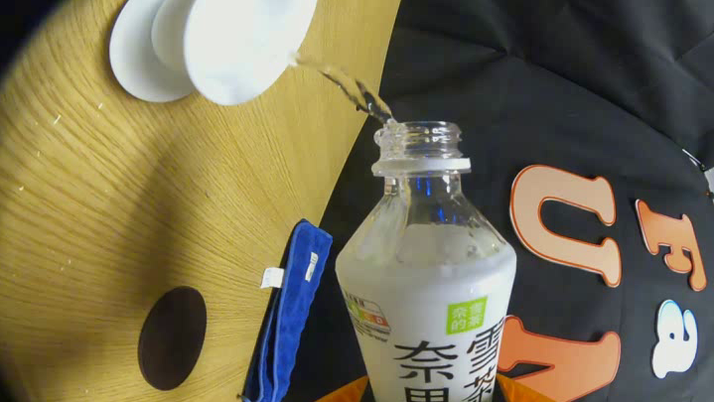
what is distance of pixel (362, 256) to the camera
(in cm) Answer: About 8.5 centimeters from the camera.
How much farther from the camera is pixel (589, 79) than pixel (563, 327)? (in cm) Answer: That's about 20.2 centimeters.
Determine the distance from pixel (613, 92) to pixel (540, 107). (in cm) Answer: Around 30.1 centimeters.
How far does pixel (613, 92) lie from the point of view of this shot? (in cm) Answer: 63.1 centimeters or so.
